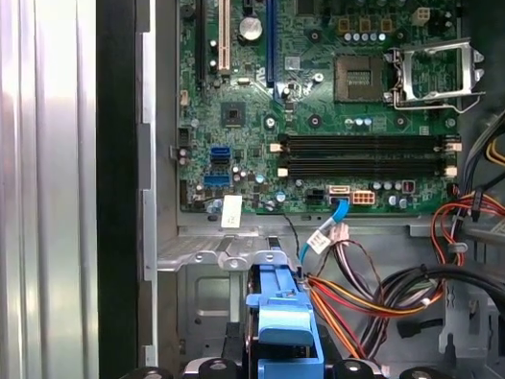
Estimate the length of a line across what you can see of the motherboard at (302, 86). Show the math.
True size ~ 24.1 cm
Edges: (179, 86), (468, 86)
Size in the image = 468 - 179 = 289 px
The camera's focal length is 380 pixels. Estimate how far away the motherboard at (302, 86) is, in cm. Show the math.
Depth = focal length * true size / size in the image = 380 * 24.1 / 289 = 31.7 cm
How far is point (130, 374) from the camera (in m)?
0.103
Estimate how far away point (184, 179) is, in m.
0.328
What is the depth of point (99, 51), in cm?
17.6
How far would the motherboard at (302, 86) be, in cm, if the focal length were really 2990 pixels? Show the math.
Depth = focal length * true size / size in the image = 2990 * 24.1 / 289 = 249.3 cm
